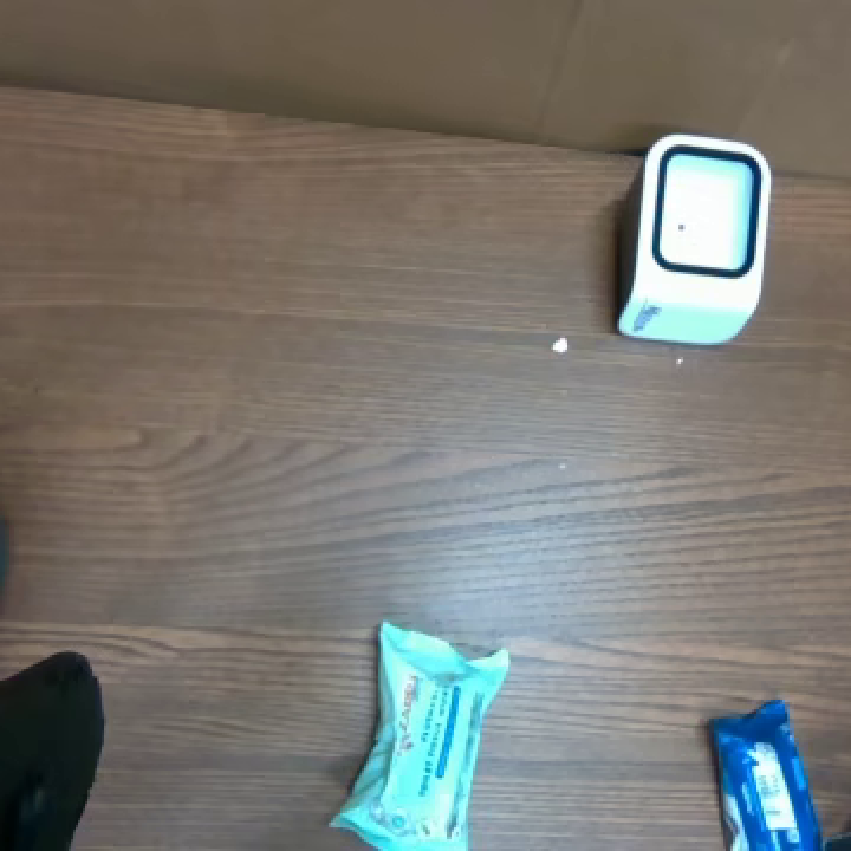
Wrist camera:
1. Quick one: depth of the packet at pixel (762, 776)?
Estimated at 46.8 cm.
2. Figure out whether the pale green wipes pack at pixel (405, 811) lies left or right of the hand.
Going by the photo, left.
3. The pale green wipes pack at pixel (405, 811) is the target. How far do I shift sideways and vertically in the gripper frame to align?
To line the gripper up with the pale green wipes pack at pixel (405, 811) in its own frame, it should move 4.8 cm left and 30.0 cm down.
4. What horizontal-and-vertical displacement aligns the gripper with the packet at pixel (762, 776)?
The move is 16.4 cm right and 32.6 cm down.
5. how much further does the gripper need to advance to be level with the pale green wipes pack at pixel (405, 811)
Close to 21.2 cm.
